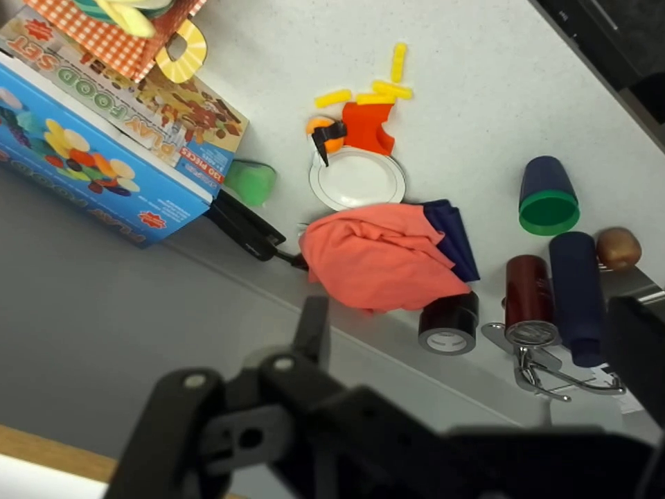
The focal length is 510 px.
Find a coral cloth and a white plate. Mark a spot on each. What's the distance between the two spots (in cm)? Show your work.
Coral cloth: pixel (376, 260), depth ≈ 89.4 cm
White plate: pixel (360, 181), depth ≈ 80.0 cm
Gap in the image plane ≈ 13.0 cm
Depth gap = 89.4 − 80.0 = 9.4 cm
Distance = √(gap in the image plane² + depth gap²) = √(13.0² + 9.4²) = 16.0 cm
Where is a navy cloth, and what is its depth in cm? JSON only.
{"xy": [440, 213], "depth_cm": 83.6}
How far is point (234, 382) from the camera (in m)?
0.12
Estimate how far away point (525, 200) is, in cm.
68.8
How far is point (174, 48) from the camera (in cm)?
58.1
